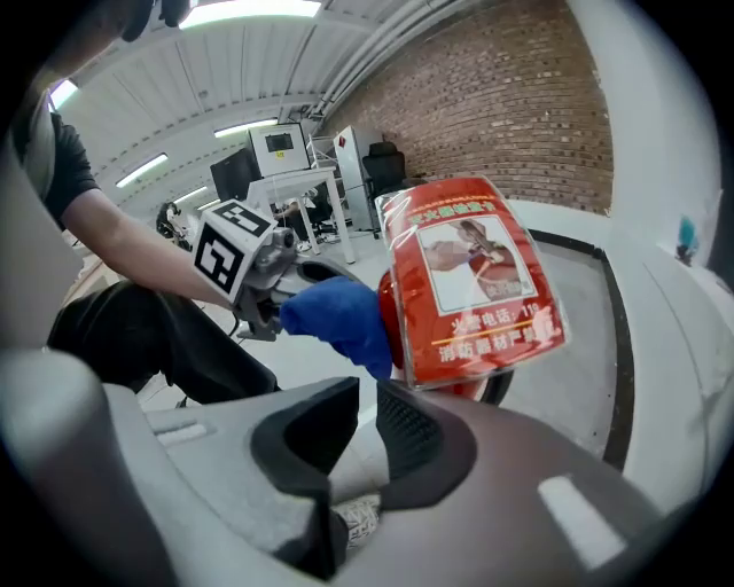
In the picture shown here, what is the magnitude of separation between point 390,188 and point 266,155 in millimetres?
1265

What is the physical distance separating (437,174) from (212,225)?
2.383 metres

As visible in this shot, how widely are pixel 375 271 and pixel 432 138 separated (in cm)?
184.2

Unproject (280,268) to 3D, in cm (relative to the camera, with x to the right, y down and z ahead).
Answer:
(-9.3, -2.6, 17.0)

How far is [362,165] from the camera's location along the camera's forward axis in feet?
6.565

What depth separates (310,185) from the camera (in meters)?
1.184

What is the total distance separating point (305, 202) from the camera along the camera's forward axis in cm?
235.7

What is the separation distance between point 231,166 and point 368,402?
200.1cm

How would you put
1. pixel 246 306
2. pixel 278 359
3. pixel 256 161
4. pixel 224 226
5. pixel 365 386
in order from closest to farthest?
pixel 224 226 < pixel 246 306 < pixel 365 386 < pixel 278 359 < pixel 256 161

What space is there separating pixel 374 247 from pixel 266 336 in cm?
162.9

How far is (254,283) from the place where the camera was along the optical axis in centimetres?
14.1

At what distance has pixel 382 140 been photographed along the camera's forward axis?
205.6 cm

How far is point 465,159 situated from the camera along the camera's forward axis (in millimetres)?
1421

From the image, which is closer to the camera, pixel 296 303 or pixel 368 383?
pixel 296 303

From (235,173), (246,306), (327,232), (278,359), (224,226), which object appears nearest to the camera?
(224,226)

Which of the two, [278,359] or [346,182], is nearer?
[278,359]

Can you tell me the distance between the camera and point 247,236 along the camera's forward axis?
0.421 ft

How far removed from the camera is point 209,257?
123 millimetres

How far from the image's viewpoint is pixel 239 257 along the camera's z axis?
0.403 ft

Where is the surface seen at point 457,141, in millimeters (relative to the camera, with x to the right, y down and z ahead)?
(942, -1622, 1366)

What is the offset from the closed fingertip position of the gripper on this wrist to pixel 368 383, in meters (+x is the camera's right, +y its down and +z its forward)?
(0.008, 0.223, 0.390)

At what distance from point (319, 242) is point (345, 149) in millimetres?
1421

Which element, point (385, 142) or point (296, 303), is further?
point (385, 142)

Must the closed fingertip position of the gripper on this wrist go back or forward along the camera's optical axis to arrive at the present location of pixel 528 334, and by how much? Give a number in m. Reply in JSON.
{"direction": "back", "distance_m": 0.047}

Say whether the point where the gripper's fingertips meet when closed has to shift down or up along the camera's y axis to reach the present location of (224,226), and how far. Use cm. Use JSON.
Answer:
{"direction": "up", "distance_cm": 10.9}

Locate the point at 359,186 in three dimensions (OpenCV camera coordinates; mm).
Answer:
(-125, -1499, 2185)

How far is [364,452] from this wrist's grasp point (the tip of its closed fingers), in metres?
0.402
